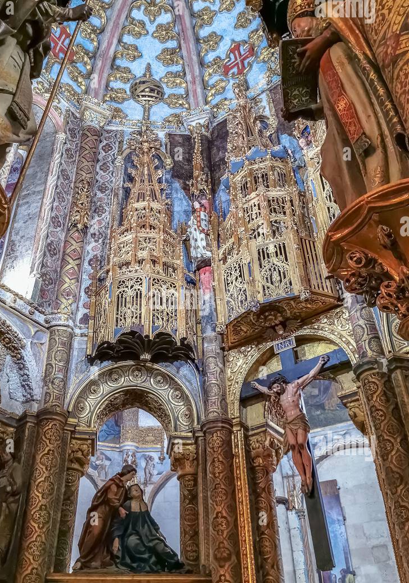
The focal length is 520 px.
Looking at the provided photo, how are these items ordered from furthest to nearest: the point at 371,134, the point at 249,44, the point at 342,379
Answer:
the point at 249,44 → the point at 342,379 → the point at 371,134

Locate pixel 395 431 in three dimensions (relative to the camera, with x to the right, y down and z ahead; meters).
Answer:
(2.91, 2.14, 7.92)

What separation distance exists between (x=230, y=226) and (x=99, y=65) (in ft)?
28.3

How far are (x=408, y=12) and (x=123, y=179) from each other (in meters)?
11.5

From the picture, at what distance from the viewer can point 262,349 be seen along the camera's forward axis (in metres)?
11.3

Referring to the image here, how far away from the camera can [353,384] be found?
9.88 meters

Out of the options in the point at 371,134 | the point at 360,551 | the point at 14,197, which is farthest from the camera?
the point at 360,551

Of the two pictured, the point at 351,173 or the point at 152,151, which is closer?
the point at 351,173

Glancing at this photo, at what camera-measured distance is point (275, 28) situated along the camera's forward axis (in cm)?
805

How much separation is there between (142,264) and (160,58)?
9.88 metres

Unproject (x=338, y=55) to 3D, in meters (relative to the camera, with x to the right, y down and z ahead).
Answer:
(1.33, -2.36, 5.42)

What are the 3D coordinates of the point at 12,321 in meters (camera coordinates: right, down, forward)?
(-3.96, 0.61, 10.44)

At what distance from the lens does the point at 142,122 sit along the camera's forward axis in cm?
1675

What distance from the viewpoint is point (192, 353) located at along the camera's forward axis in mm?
11464

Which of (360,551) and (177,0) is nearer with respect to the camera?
(360,551)

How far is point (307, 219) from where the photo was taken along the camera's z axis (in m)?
12.3

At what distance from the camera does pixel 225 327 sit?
11648 mm

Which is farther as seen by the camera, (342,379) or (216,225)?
(216,225)

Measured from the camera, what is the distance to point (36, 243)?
1256 cm

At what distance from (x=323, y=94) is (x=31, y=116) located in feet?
10.3

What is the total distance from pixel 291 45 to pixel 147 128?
36.0 feet

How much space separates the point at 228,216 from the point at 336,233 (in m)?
8.65

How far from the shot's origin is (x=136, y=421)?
686 inches
